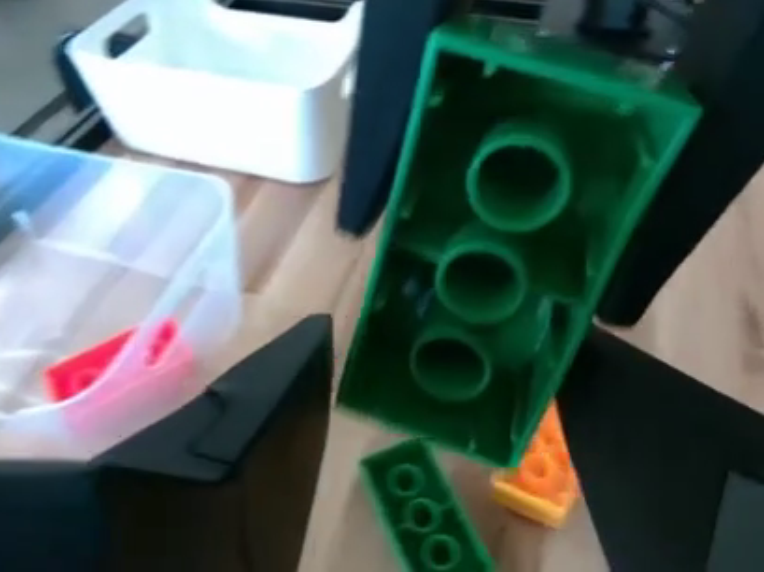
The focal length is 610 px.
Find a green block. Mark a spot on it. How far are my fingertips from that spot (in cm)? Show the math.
Where the fingertips would meet: pixel (450, 347), depth ≈ 11.0 cm
Green block: pixel (525, 163), depth ≈ 8.3 cm
Forward = object depth − fingertip depth = 8.3 − 11.0 = -2.7 cm
Right of the fingertips ≈ 0.8 cm
Down from the fingertips ≈ -3.0 cm
Straight-line distance = √(forward² + right² + down²) = √((-2.7)² + 0.8² + (-3.0)²) = 4.1 cm
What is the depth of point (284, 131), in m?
0.393
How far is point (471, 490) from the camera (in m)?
0.273
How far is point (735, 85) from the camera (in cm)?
7.6
